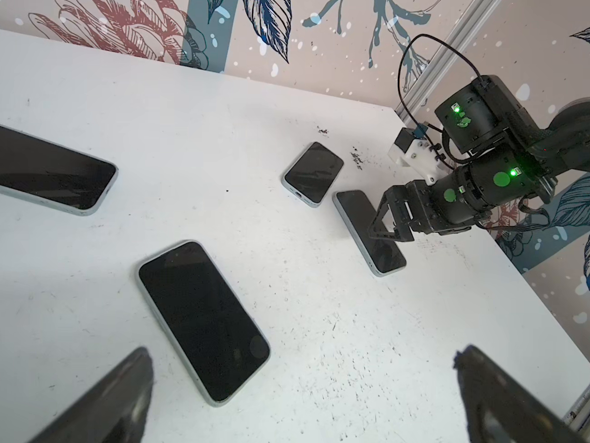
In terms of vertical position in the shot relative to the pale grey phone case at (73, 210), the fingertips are further down.
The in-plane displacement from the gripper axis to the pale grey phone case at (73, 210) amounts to 24 centimetres to the left and 8 centimetres down.
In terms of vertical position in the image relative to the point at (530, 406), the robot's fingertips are further up.
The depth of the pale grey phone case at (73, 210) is 32 centimetres.
